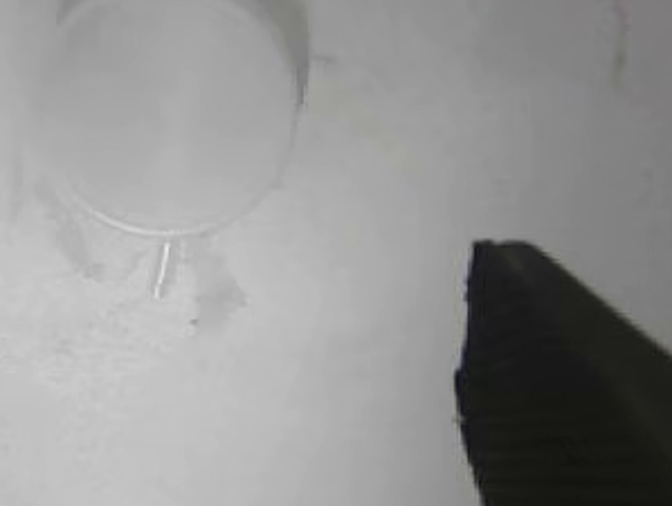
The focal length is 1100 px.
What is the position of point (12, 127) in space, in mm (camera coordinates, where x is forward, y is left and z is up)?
(164, 49, 19)

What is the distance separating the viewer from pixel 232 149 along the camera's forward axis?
164 mm

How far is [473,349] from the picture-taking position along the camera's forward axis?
0.400 ft

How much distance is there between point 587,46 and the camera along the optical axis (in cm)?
16.1

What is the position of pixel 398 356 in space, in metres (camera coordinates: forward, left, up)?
(0.181, -0.010, -0.016)

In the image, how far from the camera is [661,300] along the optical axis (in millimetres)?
178

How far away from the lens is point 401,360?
0.182 m

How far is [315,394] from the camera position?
184 millimetres

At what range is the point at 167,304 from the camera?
6.96 inches

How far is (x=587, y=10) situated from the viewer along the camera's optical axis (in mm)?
159

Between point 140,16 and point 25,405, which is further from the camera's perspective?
point 25,405

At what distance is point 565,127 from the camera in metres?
0.166

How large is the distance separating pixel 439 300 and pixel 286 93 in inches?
1.65

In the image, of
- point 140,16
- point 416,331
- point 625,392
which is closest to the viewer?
point 625,392

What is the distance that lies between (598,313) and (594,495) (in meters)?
0.018

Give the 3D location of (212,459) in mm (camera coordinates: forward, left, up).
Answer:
(188, 21, -34)

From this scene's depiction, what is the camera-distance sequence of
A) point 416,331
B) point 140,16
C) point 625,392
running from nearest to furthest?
point 625,392
point 140,16
point 416,331

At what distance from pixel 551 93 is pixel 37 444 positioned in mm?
101

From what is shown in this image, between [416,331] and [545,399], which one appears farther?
[416,331]

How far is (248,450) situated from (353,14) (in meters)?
0.075

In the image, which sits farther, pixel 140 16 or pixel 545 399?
pixel 140 16

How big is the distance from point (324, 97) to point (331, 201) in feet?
0.054
